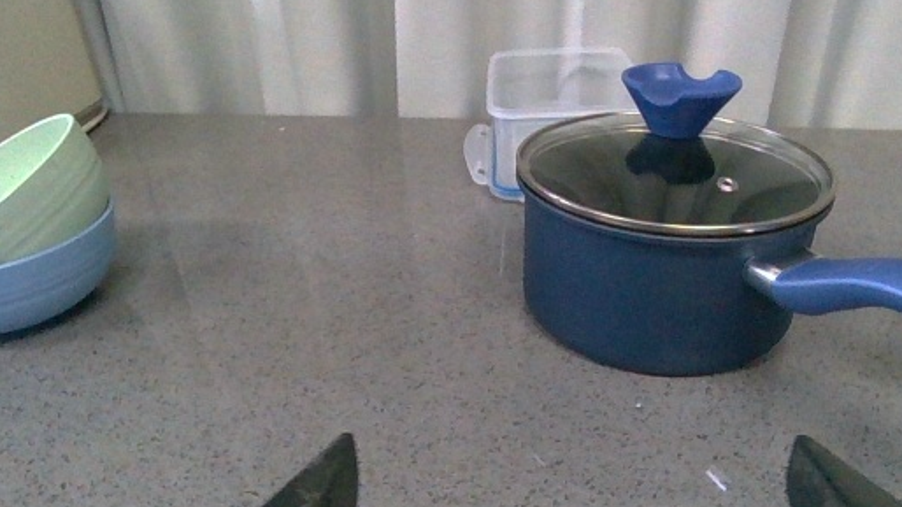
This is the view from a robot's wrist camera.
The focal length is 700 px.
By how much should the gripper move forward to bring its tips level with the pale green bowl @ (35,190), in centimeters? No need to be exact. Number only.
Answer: 25
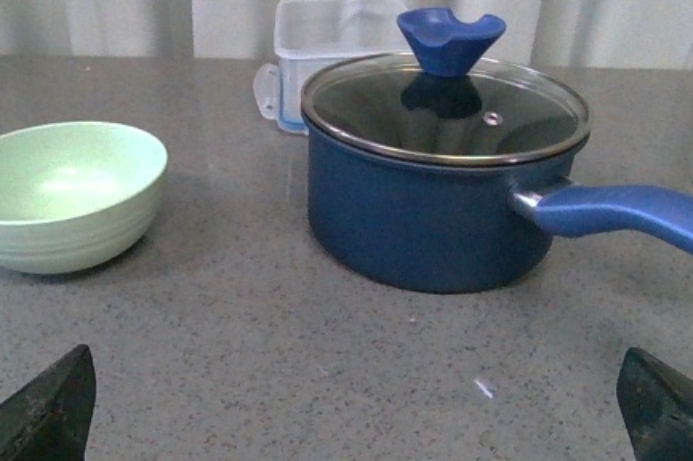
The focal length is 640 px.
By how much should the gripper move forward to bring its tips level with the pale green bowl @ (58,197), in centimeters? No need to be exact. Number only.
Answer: 30
